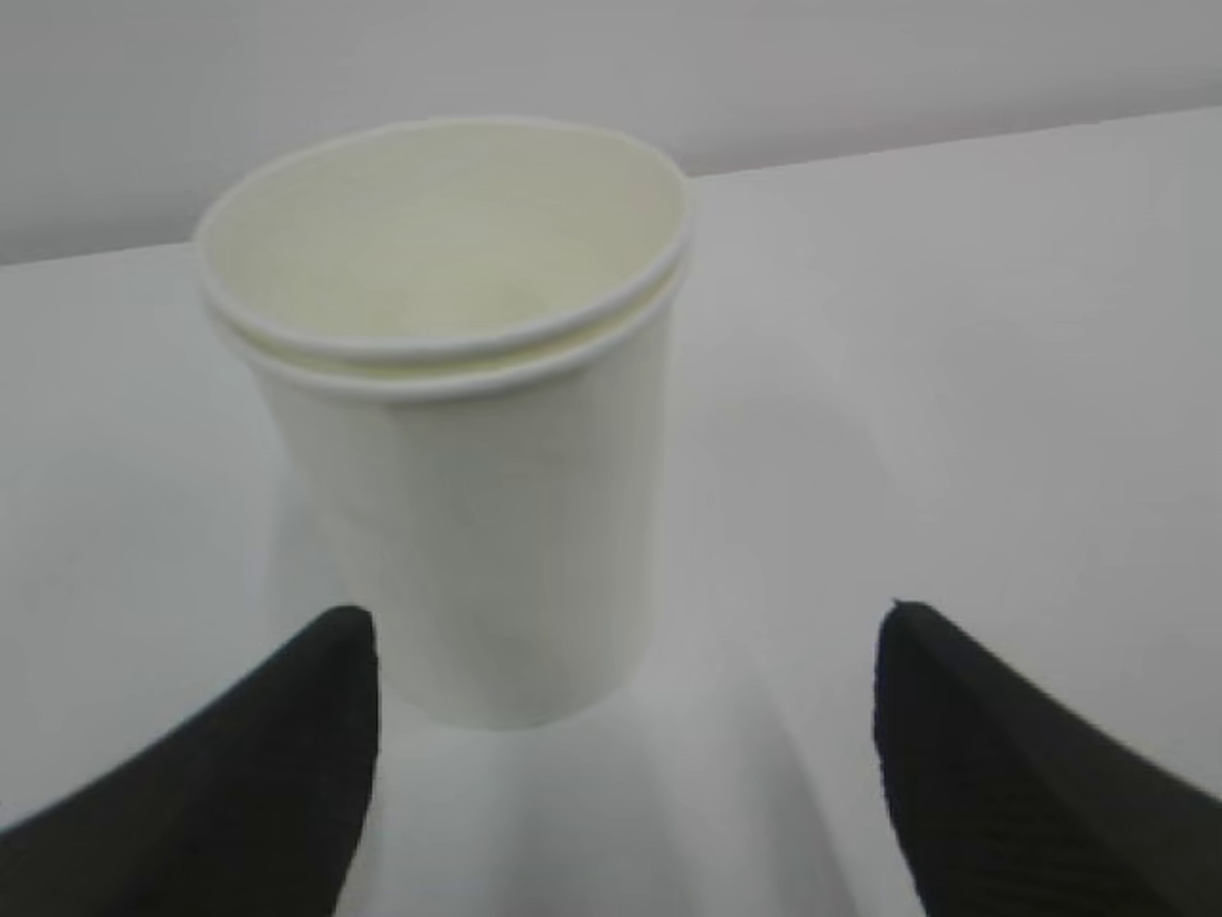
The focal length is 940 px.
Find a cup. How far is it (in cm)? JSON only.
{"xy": [478, 459], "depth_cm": 12.0}
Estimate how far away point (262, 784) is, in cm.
8.2
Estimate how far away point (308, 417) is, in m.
0.118
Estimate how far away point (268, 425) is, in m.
0.239
